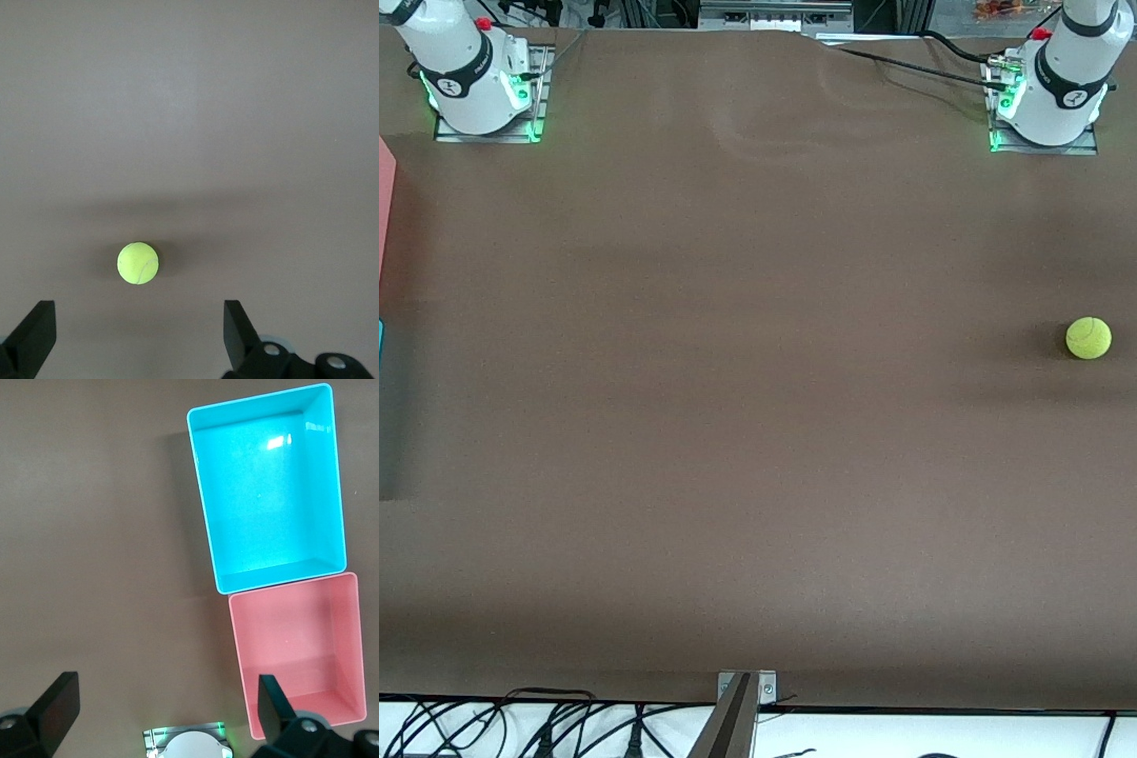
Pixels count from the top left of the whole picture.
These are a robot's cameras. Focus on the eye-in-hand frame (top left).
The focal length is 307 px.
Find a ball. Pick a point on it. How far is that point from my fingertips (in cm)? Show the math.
Where the fingertips would meet: pixel (140, 308), depth ≈ 16.4 cm
Ball: pixel (138, 263), depth ≈ 46.8 cm
Ahead = object depth - fingertip depth = 46.8 - 16.4 = 30.4 cm
Right of the fingertips ≈ -2.2 cm
Down from the fingertips ≈ 4.5 cm
Distance = √(ahead² + right² + down²) = √(30.4² + (-2.2)² + 4.5²) = 30.8 cm
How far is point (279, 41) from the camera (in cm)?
45.3
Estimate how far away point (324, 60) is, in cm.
45.9
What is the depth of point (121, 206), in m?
0.505
